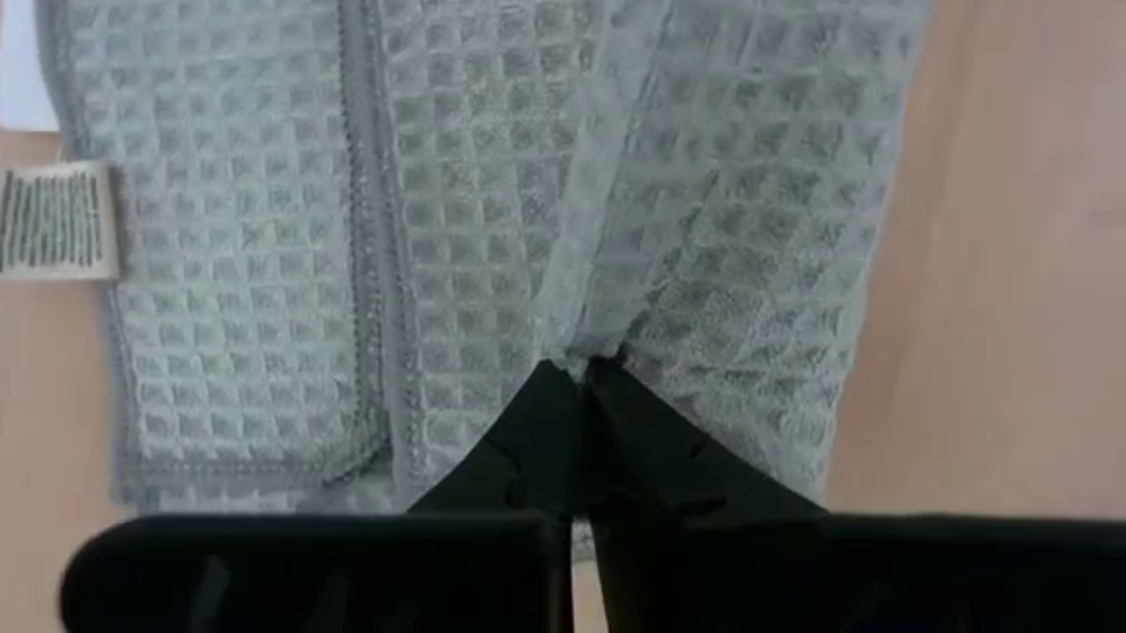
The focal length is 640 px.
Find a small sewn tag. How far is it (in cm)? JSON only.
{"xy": [36, 224], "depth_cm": 14.2}
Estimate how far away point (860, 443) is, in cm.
12.2
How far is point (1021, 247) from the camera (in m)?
0.12
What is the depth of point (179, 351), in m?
0.14
